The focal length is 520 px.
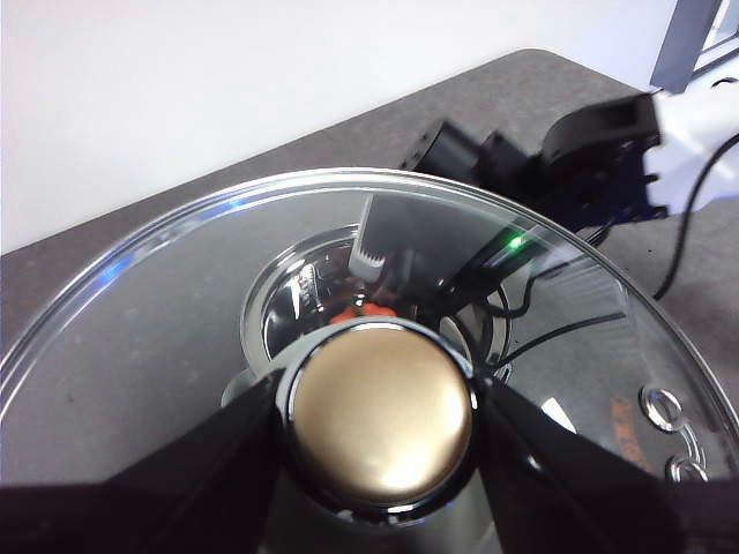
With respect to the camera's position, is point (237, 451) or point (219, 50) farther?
point (219, 50)

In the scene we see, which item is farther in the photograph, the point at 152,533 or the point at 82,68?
the point at 82,68

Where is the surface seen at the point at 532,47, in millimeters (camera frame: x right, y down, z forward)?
(344, -510, 1168)

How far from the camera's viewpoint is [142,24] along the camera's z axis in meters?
0.658

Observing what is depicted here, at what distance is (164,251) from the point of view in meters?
0.188

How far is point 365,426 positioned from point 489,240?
135mm

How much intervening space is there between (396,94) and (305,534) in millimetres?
980

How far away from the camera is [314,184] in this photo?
0.209 metres

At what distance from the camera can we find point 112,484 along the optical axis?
0.073 meters

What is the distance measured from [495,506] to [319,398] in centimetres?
4.2

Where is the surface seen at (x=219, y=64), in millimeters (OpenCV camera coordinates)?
(-225, -305, 751)

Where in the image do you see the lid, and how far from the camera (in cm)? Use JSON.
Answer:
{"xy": [174, 313], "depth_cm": 18.9}

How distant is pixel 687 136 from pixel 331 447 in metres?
0.306

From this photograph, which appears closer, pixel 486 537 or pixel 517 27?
pixel 486 537

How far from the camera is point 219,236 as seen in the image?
0.647ft

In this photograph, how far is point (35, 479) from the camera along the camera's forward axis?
0.524 feet

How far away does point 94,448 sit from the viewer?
17.2cm

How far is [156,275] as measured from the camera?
18.6 centimetres
